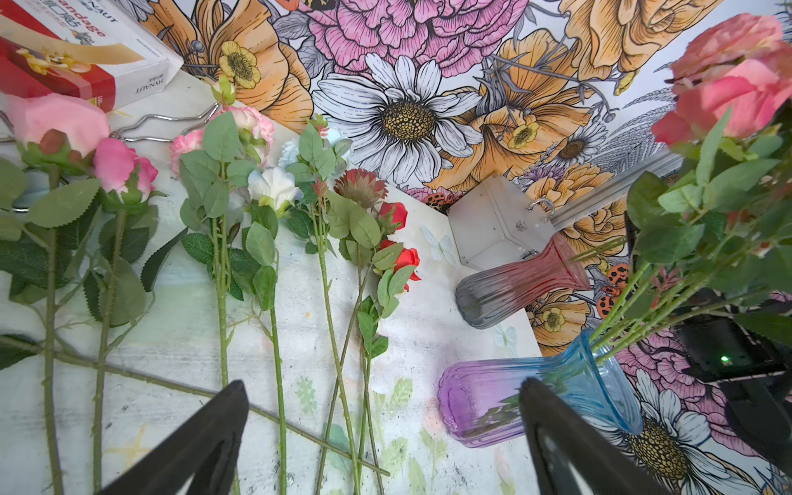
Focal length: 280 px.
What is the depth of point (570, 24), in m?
0.43
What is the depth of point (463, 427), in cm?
38.9
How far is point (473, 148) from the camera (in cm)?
60.0
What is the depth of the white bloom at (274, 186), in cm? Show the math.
True size ~ 5.1 cm
Edge pixels: (258, 203), (288, 172)
Size in the image = sqrt((288 - 258)**2 + (203 - 172)**2) = 43 px
Depth = focal length * true size / size in the image = 280 * 5.1 / 43 = 33.2 cm
